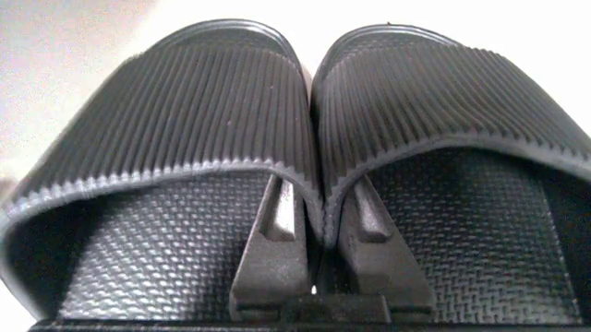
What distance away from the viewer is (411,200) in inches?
5.34

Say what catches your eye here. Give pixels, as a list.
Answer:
- black slippers (186, 157)

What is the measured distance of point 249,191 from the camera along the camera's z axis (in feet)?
0.407
